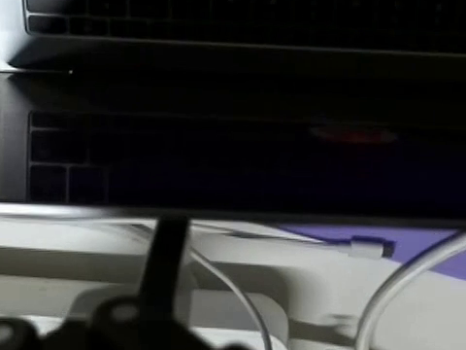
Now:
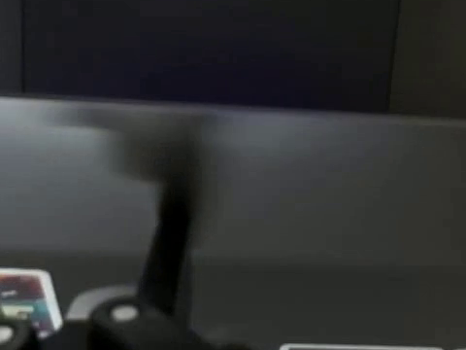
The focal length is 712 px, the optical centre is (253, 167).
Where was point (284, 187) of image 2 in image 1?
out of view
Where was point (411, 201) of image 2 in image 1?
out of view
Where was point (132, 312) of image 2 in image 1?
on the gripper
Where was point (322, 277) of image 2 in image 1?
out of view
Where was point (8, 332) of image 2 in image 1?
on the gripper
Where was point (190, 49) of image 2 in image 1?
out of view
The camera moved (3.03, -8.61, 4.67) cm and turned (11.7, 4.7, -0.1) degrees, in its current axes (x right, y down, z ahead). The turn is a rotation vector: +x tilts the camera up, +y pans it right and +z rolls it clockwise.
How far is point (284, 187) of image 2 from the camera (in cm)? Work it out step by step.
In image 1: out of view, so can't triangulate
Depth by eye ≈ 14.5 cm
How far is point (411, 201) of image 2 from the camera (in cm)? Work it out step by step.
In image 1: out of view, so can't triangulate
Depth by eye ≈ 15.0 cm
